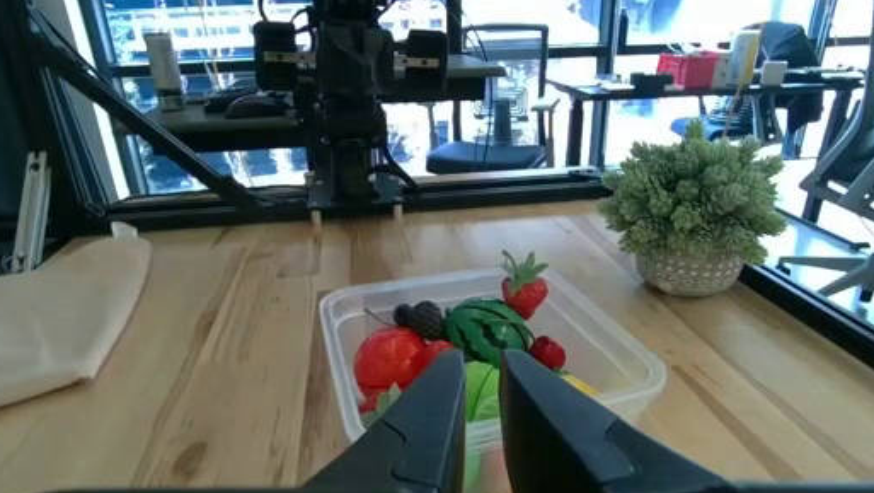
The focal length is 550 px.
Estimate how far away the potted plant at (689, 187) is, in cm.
48.9
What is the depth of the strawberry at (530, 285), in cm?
39.7
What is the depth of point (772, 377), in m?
0.413
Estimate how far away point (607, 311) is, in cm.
52.2
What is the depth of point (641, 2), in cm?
341.7
